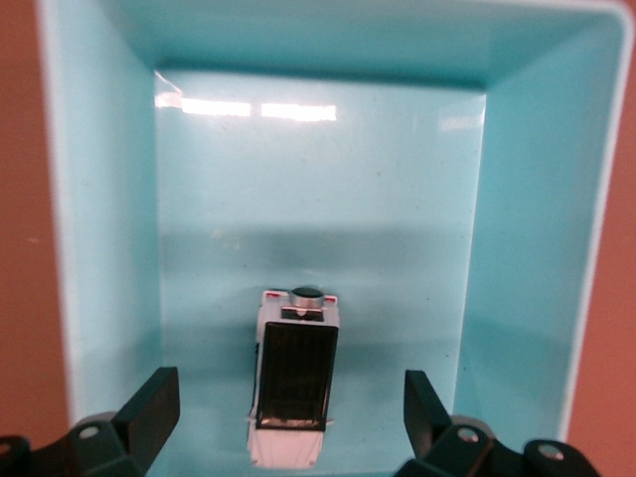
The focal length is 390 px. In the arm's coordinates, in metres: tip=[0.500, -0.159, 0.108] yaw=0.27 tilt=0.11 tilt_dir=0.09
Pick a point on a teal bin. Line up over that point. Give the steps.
Teal bin: pixel (400, 156)
Spot straight below the gripper: (289, 333)
Gap right in the image: about 0.080 m
Gap up in the image: about 0.101 m
Image right, in the arm's axes = (cos(yaw), sin(yaw)) = (cos(0.27), sin(0.27)) = (0.964, 0.267)
Image up, in the arm's axes = (-sin(yaw), cos(yaw)) = (-0.267, 0.964)
Move = gap right * image right + gap up * image up = 0.080 * (0.964, 0.267) + 0.101 * (-0.267, 0.964) = (0.050, 0.119) m
Target = tip + move = (0.500, -0.159) + (0.050, 0.119) = (0.550, -0.040) m
Distance to move = sqrt(0.050^2 + 0.119^2) = 0.129 m
Lined up before the move (within 0.02 m)? 0.129 >= 0.02, so no
